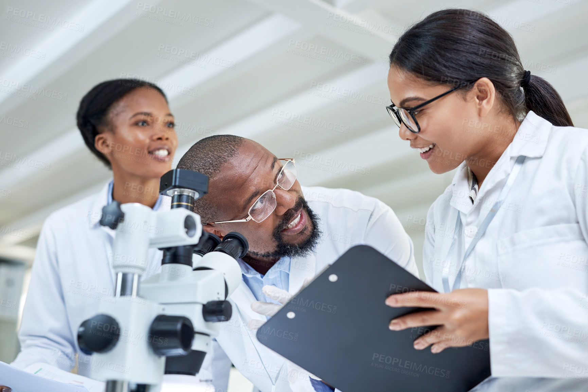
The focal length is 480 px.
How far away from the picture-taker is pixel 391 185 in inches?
223

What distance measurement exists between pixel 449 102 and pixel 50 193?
5.84 m

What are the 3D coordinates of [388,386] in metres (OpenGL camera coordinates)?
(0.23, -0.47, -1.18)

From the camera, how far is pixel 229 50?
3.46m

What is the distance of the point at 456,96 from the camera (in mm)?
1363

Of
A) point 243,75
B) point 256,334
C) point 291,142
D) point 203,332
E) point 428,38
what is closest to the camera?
point 203,332

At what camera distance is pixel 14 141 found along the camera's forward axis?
4836 mm

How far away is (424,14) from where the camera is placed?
320 cm

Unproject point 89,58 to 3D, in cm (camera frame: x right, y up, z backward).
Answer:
(-156, 105, -366)

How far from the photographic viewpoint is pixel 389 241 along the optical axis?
2064 millimetres

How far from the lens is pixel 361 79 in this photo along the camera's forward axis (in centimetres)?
385

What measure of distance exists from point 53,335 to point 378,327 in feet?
5.22

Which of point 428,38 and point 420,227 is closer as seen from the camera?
point 428,38

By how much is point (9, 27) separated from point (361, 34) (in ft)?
7.94

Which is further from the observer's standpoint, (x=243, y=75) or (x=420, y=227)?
(x=420, y=227)

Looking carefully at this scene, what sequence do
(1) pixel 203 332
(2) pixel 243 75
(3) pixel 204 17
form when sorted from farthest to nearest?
(2) pixel 243 75
(3) pixel 204 17
(1) pixel 203 332

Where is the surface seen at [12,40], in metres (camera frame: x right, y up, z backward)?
(-2.02, 1.12, -3.45)

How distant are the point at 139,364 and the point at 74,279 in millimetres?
1578

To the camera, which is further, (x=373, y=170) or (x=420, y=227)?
(x=420, y=227)

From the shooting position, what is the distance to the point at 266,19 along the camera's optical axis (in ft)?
10.8

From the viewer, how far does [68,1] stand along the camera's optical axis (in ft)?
10.2

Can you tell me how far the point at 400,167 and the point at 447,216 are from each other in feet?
12.7

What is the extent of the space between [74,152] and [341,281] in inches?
180
